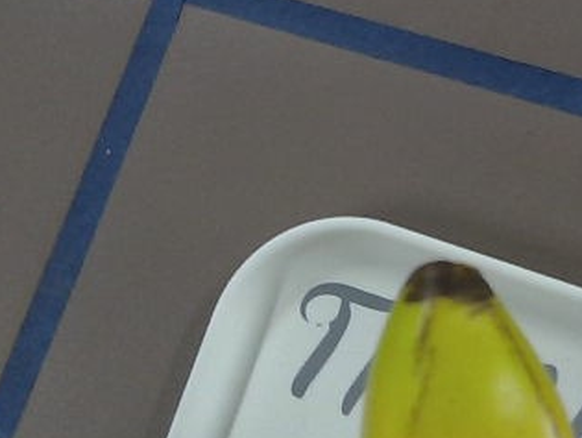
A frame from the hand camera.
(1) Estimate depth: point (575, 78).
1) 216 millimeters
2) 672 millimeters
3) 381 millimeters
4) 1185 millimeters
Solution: 1)
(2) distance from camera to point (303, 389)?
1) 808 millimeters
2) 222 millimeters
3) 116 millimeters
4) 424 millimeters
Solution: 2)
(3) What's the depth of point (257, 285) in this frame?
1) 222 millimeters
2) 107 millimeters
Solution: 1)
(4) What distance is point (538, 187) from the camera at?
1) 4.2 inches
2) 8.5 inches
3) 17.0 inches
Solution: 2)
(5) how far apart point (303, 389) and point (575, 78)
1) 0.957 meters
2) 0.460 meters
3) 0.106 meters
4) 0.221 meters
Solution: 3)
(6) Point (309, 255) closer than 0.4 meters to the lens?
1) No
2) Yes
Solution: 2)
